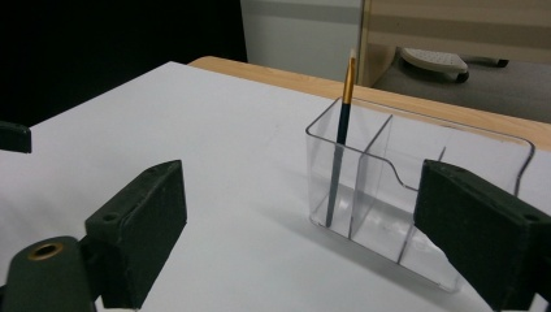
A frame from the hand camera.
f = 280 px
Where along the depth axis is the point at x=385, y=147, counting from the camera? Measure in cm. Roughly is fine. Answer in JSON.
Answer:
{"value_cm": 23}
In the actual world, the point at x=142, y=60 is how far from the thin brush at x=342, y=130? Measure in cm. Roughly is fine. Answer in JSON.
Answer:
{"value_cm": 116}
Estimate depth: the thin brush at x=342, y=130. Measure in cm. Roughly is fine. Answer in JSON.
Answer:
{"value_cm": 22}
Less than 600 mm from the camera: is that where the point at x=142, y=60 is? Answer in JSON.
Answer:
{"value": false}
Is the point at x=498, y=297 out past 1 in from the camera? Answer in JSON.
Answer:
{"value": true}
